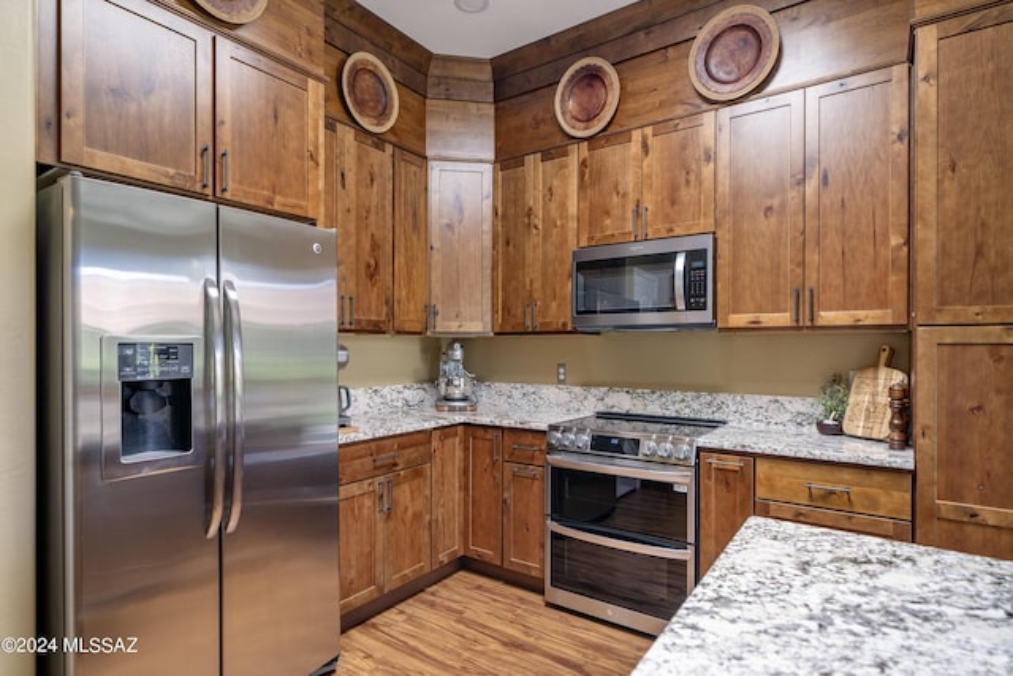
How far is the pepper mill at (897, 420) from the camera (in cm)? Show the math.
Edges: (899, 381), (898, 450)
Actual span ≈ 26.5 cm
Apparent span = √((899 − 898)² + (450 − 381)²) = 69 px
Focal length ≈ 560 px
Distance from the camera = focal length × actual span ÷ apparent span = 560 × 26.5 ÷ 69 = 215.1 cm
